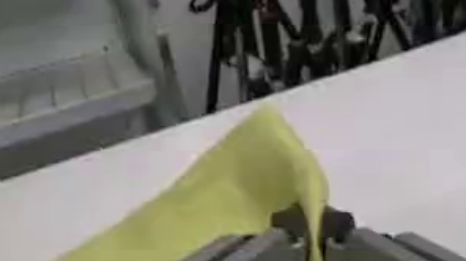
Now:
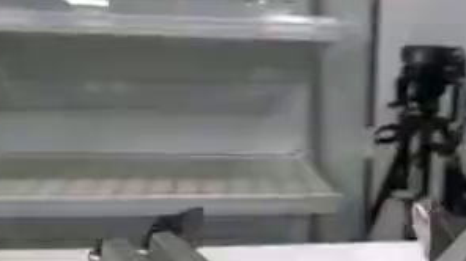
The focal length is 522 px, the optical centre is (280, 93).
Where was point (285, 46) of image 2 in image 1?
out of view
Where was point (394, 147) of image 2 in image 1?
[212, 13]
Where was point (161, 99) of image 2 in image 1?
out of view
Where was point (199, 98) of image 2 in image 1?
out of view
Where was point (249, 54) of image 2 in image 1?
out of view
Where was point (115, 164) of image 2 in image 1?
out of view
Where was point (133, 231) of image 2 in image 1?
out of view
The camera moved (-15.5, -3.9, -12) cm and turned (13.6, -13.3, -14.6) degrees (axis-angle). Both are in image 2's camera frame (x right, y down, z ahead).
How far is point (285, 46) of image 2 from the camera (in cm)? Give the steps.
Match in image 1: out of view, so can't triangulate
Depth ≈ 144.8 cm
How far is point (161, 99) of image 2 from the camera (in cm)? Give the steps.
Match in image 1: out of view, so can't triangulate
Depth ≈ 140.3 cm
